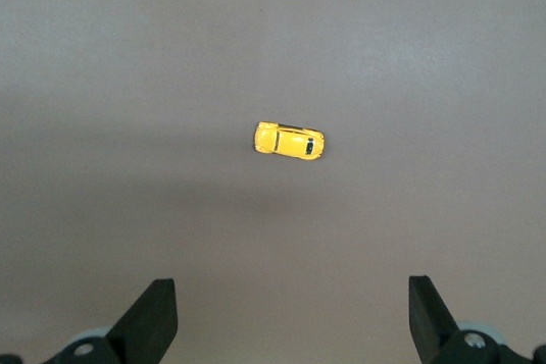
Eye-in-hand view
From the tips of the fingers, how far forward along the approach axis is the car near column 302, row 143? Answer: Close to 435 mm.
